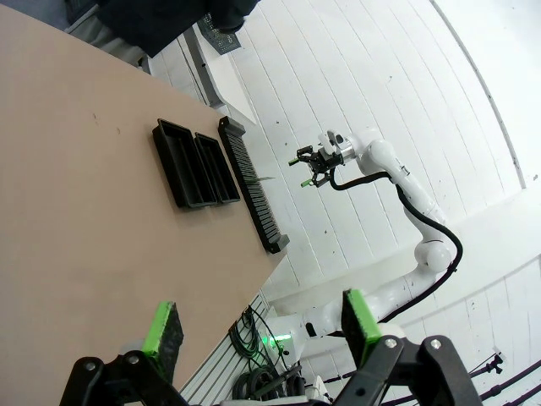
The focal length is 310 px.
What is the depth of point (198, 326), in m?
0.474
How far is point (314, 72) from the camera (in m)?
2.092
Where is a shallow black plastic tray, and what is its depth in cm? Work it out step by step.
Position in the image: (192, 173)
Edges: (166, 121), (198, 206)
Span in pixels = sqrt((198 - 166)^2 + (206 - 121)^2) = 91 px
Actual span ≈ 19.3 cm
Depth = focal length * actual span / span in pixels = 310 * 19.3 / 91 = 65.7 cm
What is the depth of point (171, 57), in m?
2.332
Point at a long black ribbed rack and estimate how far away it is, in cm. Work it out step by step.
Position in the image: (232, 131)
Edges: (225, 116), (279, 251)
Span in pixels = sqrt((279 - 225)^2 + (251 - 116)^2) = 145 px
Actual span ≈ 48.0 cm
Depth = focal length * actual span / span in pixels = 310 * 48.0 / 145 = 102.6 cm
